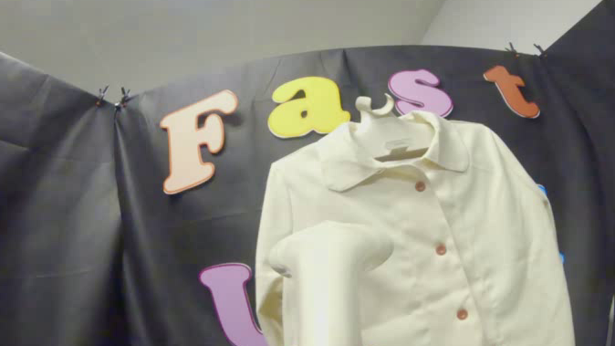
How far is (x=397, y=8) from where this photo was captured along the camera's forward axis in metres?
2.071

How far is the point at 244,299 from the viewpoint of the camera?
0.664 m

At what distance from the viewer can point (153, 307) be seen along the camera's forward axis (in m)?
0.649

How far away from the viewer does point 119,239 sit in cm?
68.1

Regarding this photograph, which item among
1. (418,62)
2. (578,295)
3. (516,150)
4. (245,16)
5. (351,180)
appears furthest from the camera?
(245,16)

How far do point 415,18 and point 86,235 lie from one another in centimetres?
276.7

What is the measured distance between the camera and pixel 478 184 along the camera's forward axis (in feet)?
1.298

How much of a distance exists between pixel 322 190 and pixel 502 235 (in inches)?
10.47

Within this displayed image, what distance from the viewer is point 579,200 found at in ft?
2.141

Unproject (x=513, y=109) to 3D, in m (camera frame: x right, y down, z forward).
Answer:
(0.705, -0.298, 0.857)

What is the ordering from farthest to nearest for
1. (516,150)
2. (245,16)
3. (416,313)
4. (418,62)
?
(245,16)
(418,62)
(516,150)
(416,313)

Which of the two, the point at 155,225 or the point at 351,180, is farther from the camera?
the point at 155,225

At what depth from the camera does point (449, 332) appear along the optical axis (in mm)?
278

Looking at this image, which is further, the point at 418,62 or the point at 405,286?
the point at 418,62

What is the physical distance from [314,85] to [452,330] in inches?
33.49

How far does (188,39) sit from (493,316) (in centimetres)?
248.5

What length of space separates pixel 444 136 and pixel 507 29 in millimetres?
1575

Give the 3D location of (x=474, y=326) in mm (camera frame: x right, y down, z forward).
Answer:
(204, 207, 275)

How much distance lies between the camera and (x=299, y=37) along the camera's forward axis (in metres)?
2.238

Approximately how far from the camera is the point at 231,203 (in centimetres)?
76.0

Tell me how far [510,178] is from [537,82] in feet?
3.080

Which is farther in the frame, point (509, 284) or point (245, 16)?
point (245, 16)

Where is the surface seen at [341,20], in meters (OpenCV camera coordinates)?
(0.235, -1.450, 2.141)
